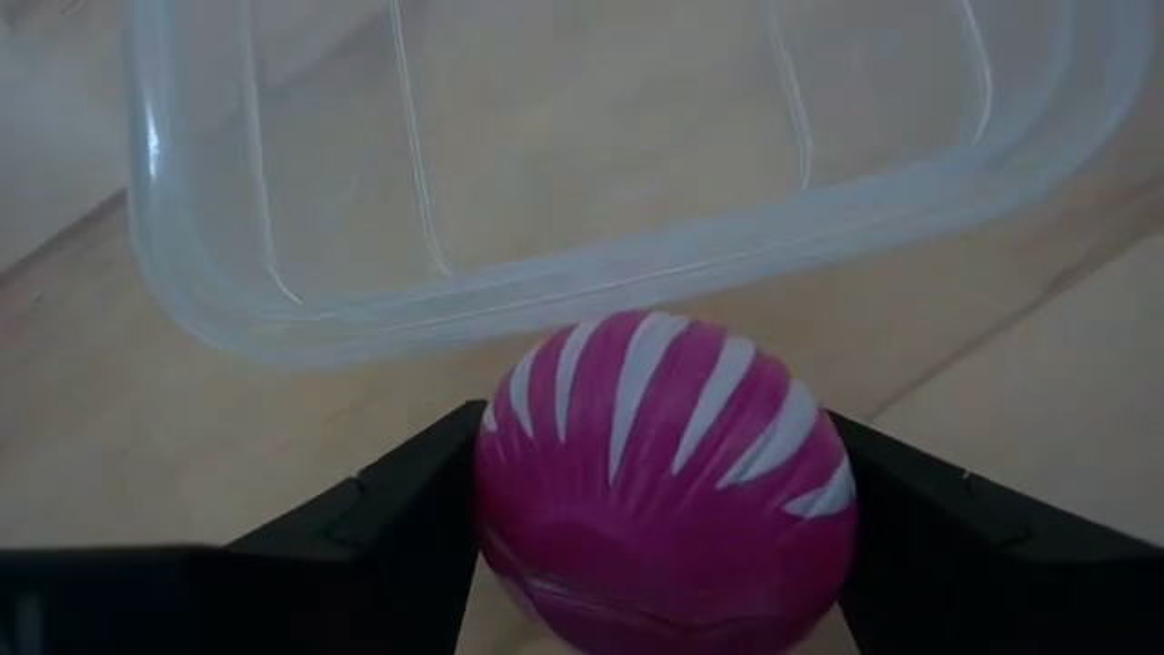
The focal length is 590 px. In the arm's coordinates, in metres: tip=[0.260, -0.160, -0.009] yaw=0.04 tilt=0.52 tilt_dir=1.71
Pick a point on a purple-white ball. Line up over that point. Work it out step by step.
Purple-white ball: pixel (664, 481)
Going straight down, the gripper lands at: (640, 435)
Offset right in the image ≈ 0.001 m
Offset up in the image ≈ -0.005 m
Image right, in the arm's axes = (cos(yaw), sin(yaw)) = (cos(0.04), sin(0.04)) = (0.999, 0.040)
Image up, in the arm's axes = (-sin(yaw), cos(yaw)) = (-0.040, 0.999)
Move = offset right * image right + offset up * image up = 0.001 * (0.999, 0.040) + (-0.005) * (-0.040, 0.999) = (0.001, -0.005) m
Target = tip + move = (0.260, -0.160) + (0.001, -0.005) = (0.261, -0.165) m
Distance to move = sqrt(0.001^2 + (-0.005)^2) = 0.005 m
Lined up to begin with (within 0.02 m)? 0.005 < 0.02, so yes
